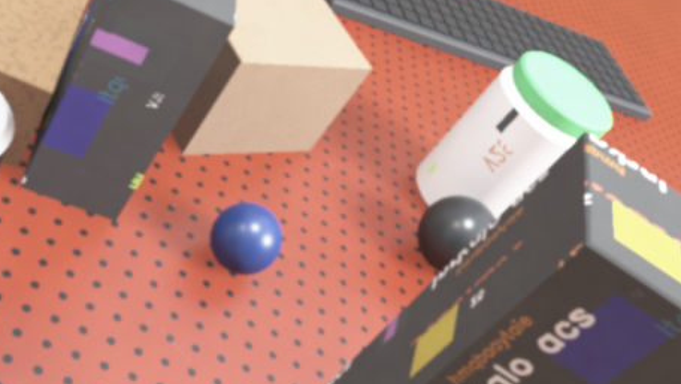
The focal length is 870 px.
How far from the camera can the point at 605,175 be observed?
250 mm

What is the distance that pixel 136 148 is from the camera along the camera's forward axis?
0.458 metres

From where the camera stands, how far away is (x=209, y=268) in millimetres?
514

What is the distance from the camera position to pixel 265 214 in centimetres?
50.5

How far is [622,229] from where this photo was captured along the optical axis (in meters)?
0.233

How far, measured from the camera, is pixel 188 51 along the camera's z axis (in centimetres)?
41.6

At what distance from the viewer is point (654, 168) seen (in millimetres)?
960

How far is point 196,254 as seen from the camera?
1.691 feet

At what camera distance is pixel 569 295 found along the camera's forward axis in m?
0.229

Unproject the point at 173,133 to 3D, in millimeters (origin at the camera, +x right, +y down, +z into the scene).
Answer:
(-110, -38, 570)

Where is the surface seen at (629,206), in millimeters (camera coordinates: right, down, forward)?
(77, 4, 244)
